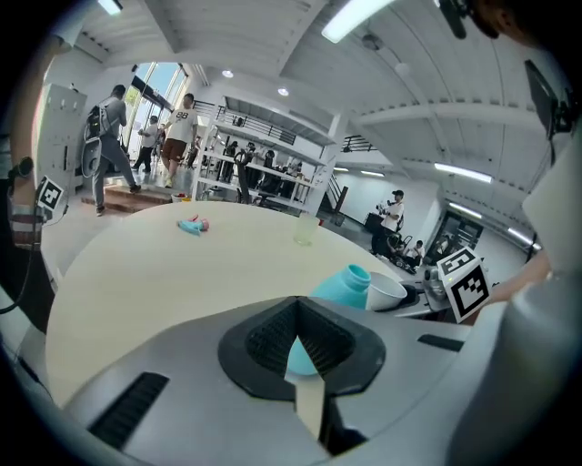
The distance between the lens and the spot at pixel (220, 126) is 1417 mm.
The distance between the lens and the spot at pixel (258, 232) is 463 mm.
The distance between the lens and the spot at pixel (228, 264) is 271 mm.
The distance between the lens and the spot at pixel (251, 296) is 219 mm.
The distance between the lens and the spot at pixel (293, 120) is 1689 mm.
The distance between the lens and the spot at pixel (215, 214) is 477 mm.
